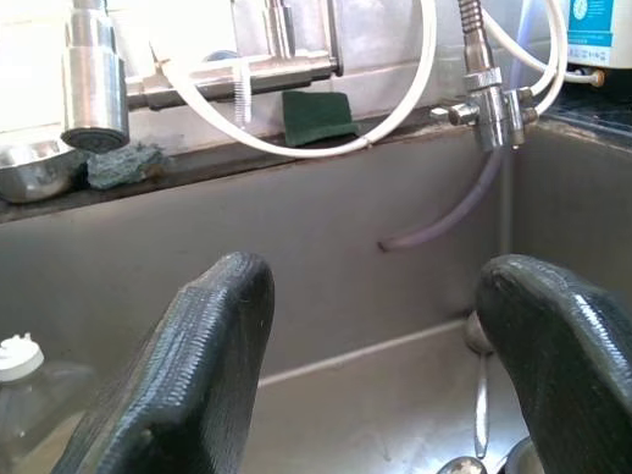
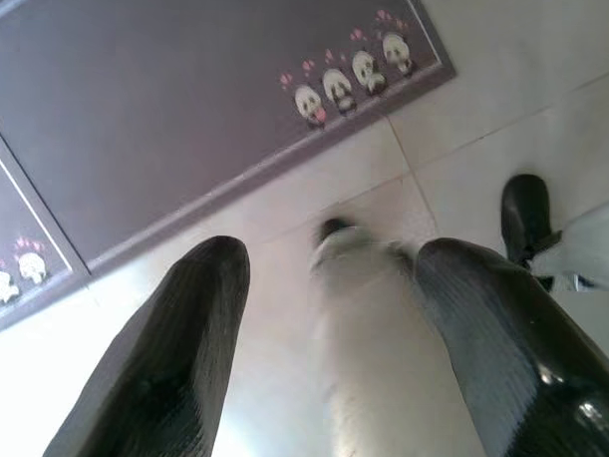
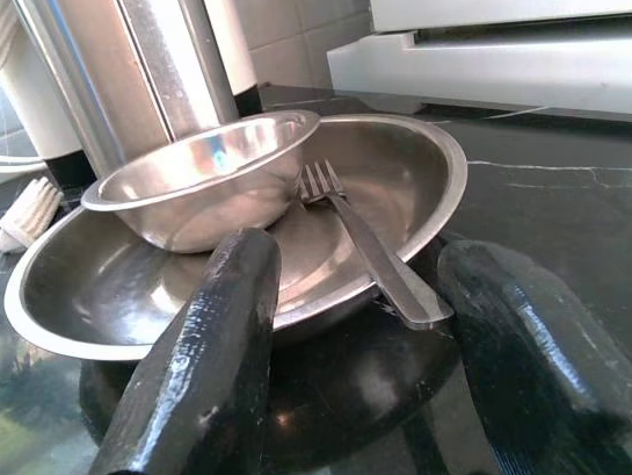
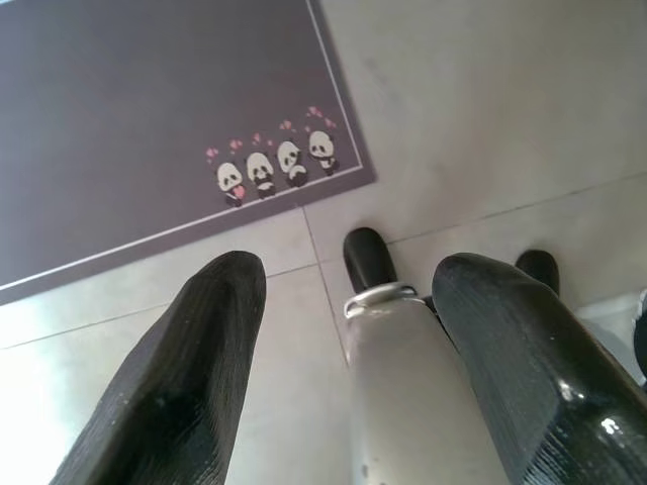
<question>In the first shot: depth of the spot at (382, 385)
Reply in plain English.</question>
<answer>Depth: 46.5 cm.</answer>
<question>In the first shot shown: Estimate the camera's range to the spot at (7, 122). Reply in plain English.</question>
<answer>Close to 39.9 cm.</answer>
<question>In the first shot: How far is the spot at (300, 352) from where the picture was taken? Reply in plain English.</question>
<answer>Maybe 48.1 cm.</answer>
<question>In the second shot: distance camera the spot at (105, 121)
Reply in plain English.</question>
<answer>Roughly 65.0 cm.</answer>
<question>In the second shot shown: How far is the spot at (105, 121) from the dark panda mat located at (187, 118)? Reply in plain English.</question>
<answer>13.9 cm</answer>
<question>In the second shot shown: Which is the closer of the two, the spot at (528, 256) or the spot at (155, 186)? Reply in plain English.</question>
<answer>The nearer one is the spot at (528, 256).</answer>
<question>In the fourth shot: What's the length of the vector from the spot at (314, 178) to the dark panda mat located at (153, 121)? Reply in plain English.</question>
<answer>26.5 cm or so.</answer>
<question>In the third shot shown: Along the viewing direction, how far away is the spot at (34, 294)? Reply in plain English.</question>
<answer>Somewhere near 18.0 cm.</answer>
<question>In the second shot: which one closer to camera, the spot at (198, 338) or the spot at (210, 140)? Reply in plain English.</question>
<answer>Going with the spot at (198, 338).</answer>
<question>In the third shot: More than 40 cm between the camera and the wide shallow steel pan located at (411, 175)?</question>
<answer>No</answer>
